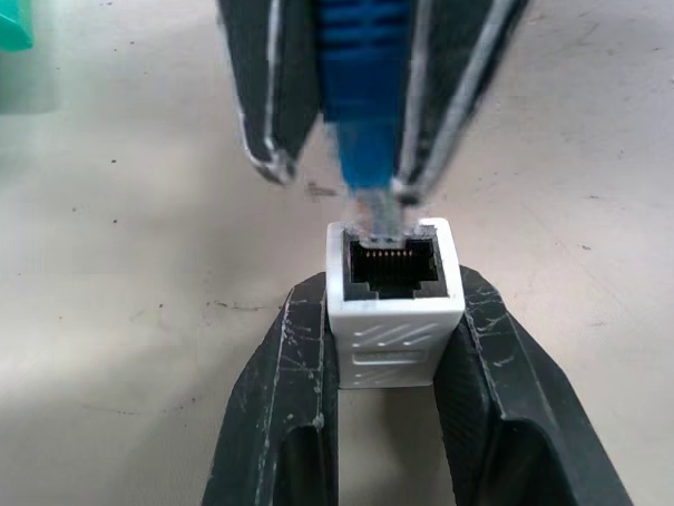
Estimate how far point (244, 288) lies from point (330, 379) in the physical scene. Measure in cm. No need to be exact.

~4 cm

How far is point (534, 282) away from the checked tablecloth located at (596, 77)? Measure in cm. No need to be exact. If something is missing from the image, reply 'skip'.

skip

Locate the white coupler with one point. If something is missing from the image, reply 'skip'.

(394, 304)

